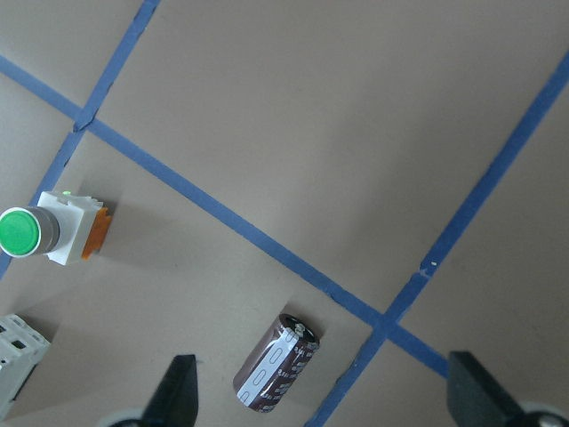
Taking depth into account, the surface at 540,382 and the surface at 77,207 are 29.7 centimeters apart.
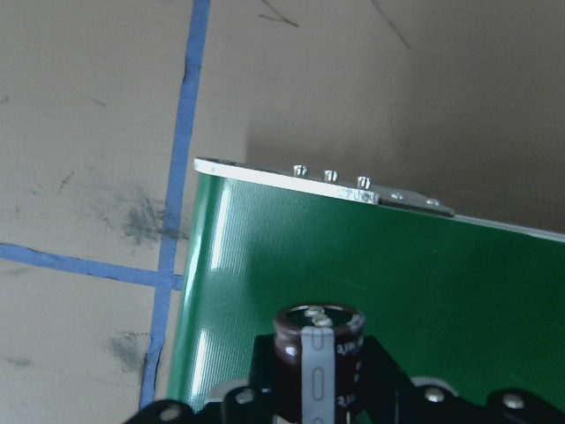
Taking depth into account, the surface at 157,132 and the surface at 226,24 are 7.5 centimeters apart.
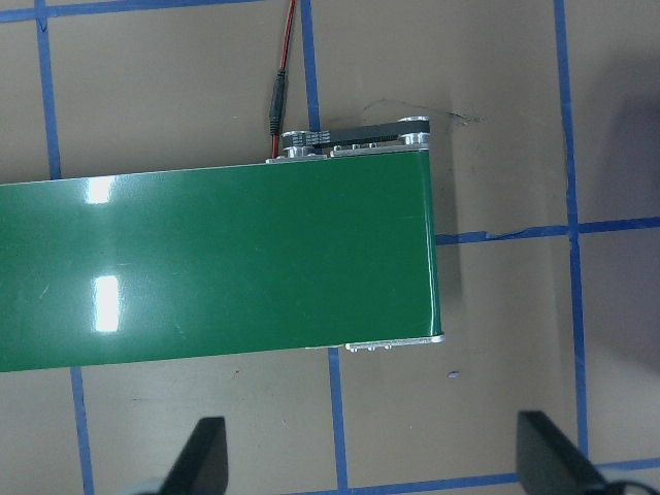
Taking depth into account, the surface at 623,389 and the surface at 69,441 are 53.8 centimeters apart.
